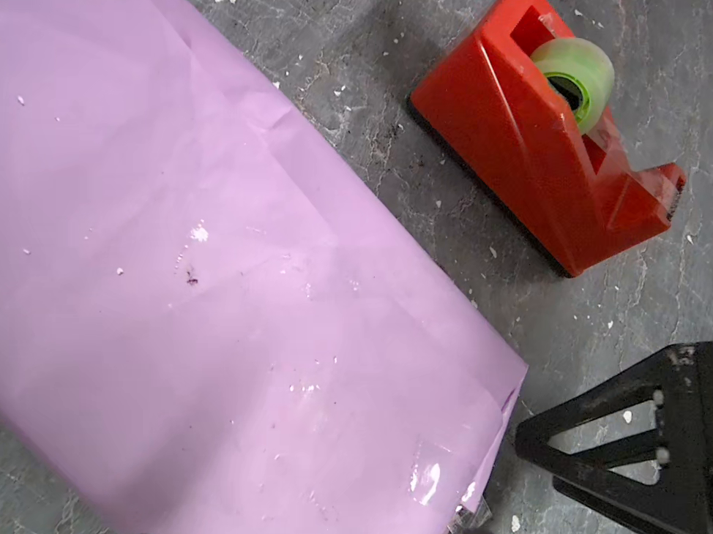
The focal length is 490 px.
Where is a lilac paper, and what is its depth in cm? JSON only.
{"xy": [86, 205], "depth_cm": 14.1}
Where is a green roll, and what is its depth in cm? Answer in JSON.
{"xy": [579, 71], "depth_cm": 24.6}
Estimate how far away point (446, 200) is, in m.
0.30
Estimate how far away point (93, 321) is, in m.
0.14
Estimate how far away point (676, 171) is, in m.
0.28
